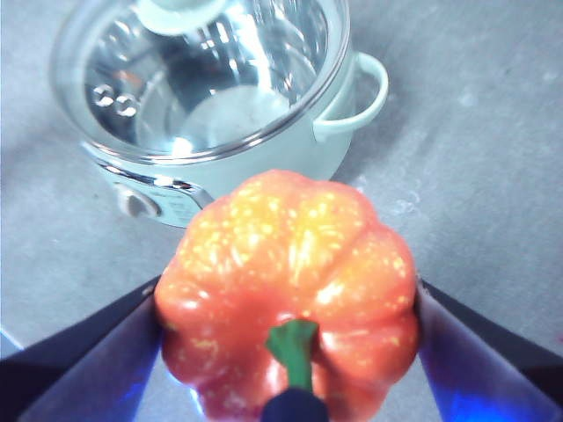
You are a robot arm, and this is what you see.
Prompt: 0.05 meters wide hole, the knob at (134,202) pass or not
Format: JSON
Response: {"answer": true}

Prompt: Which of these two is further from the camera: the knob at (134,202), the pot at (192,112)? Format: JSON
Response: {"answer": "pot"}

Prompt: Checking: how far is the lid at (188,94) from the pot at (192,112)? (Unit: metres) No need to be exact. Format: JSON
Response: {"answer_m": 0.02}

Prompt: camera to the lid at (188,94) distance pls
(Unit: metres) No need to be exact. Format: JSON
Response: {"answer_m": 0.44}

